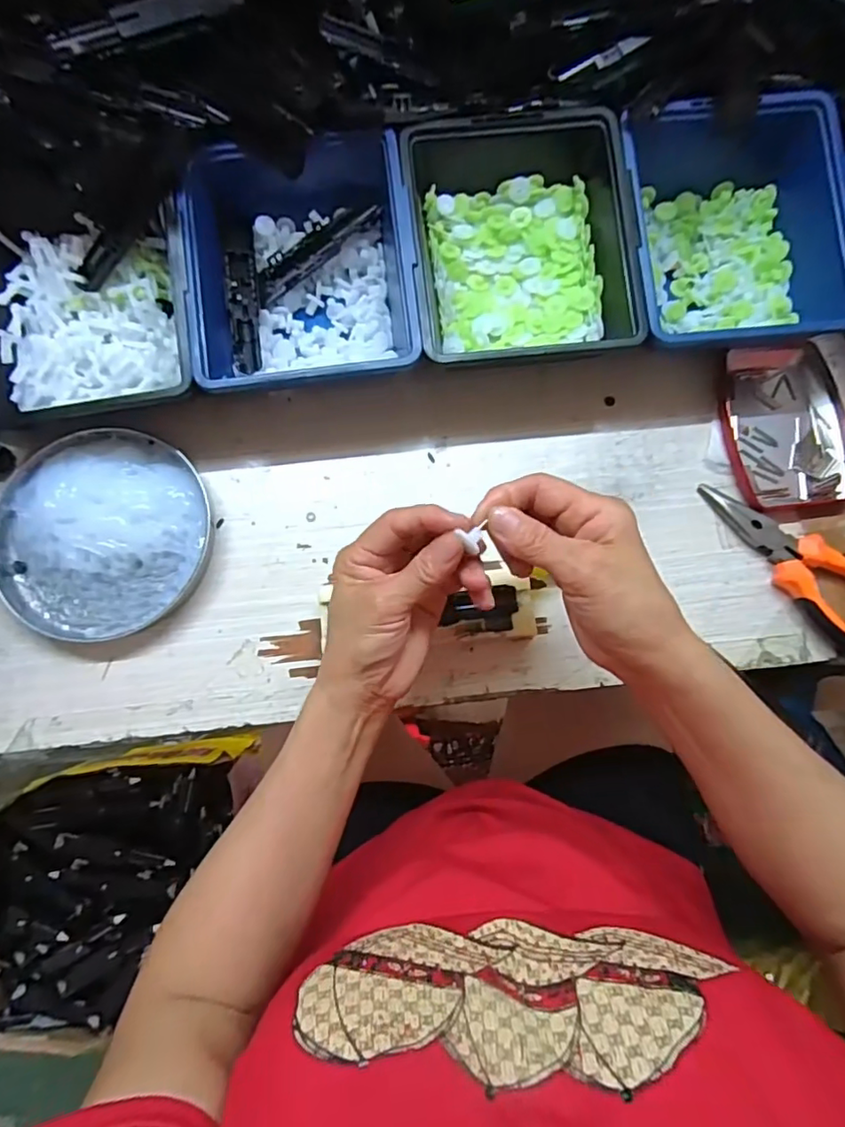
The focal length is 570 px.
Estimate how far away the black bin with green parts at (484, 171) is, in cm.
39.0
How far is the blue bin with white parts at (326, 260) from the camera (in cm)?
39.7
